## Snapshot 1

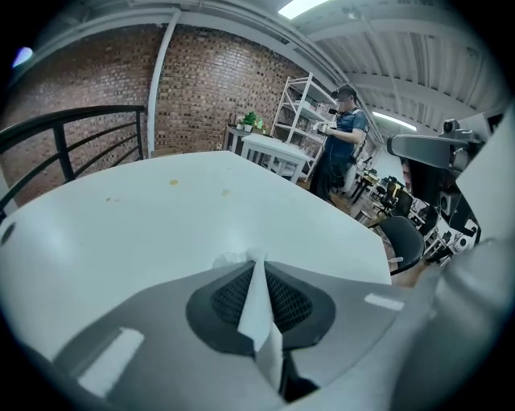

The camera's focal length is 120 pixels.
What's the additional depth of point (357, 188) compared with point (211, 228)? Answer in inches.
Looks like 102.1 in.
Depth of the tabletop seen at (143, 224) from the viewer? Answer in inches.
Roughly 4.6 in from the viewpoint.
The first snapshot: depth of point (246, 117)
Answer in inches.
It's 55.7 in away.
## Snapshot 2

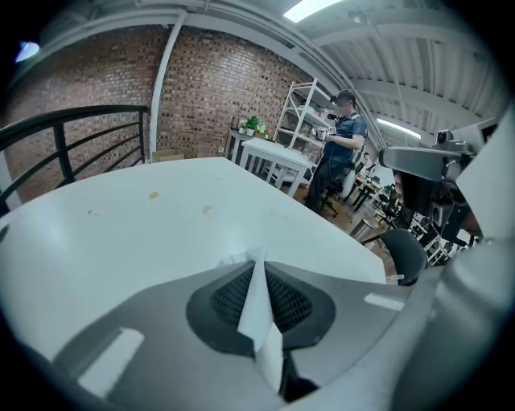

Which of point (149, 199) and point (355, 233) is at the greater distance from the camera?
point (355, 233)
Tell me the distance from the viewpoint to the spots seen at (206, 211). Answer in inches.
I'd say 7.4 in.
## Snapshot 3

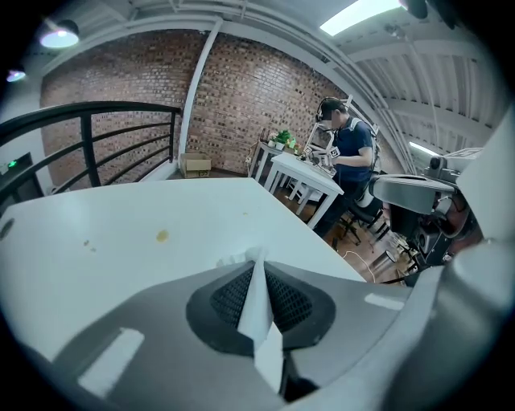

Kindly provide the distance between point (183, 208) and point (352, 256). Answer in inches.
I'd say 78.9 in.
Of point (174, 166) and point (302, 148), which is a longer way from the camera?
Point (302, 148) is further.
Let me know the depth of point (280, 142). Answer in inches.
57.7 in or so.
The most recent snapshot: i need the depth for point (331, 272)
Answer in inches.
Somewhere near 6.9 in.
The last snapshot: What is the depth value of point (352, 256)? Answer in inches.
It's 52.8 in away.
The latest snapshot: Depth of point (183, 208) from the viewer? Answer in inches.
About 7.8 in from the camera.
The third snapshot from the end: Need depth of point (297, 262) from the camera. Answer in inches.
Looks like 5.2 in.
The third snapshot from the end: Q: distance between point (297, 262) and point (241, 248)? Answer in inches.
Around 2.7 in, point to point.
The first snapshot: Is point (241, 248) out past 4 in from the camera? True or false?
True
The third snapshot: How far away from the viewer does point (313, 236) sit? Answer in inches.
Roughly 9.8 in from the viewpoint.
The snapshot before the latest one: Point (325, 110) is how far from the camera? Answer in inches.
It's about 72.2 in away.
